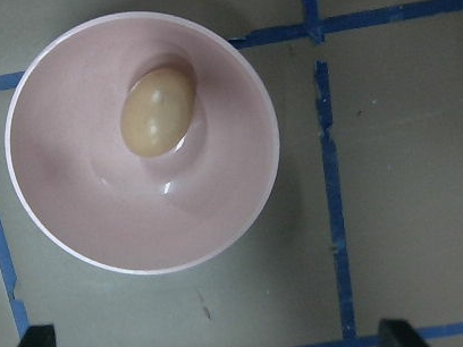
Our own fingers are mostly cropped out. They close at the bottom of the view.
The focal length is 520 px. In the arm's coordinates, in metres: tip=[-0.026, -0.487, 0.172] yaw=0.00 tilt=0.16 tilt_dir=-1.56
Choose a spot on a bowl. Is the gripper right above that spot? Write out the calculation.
Bowl: pixel (129, 213)
Where the gripper would land: (191, 168)
Offset right in the image ~ -0.038 m
Offset up in the image ~ -0.023 m
Image right, in the arm's axes = (cos(yaw), sin(yaw)) = (cos(0.00), sin(0.00)) = (1.000, 0.000)
Image up, in the arm's axes = (-sin(yaw), cos(yaw)) = (0.000, 1.000)
Move = offset right * image right + offset up * image up = -0.038 * (1.000, 0.000) + (-0.023) * (0.000, 1.000) = (-0.038, -0.023) m
New position = tip + move = (-0.026, -0.487) + (-0.038, -0.023) = (-0.064, -0.510) m
Length of the move = sqrt((-0.038)**2 + (-0.023)**2) = 0.044 m
Lined up (within 0.02 m)? 0.044 >= 0.02, so no
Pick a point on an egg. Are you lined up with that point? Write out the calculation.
Egg: pixel (158, 111)
Where the gripper would land: (191, 168)
Offset right in the image ~ -0.019 m
Offset up in the image ~ 0.042 m
Image right, in the arm's axes = (cos(yaw), sin(yaw)) = (cos(0.00), sin(0.00)) = (1.000, 0.000)
Image up, in the arm's axes = (-sin(yaw), cos(yaw)) = (0.000, 1.000)
Move = offset right * image right + offset up * image up = -0.019 * (1.000, 0.000) + 0.042 * (0.000, 1.000) = (-0.019, 0.042) m
New position = tip + move = (-0.026, -0.487) + (-0.019, 0.042) = (-0.045, -0.445) m
Length of the move = sqrt((-0.019)**2 + 0.042**2) = 0.046 m
Lined up (within 0.02 m)? 0.046 >= 0.02, so no
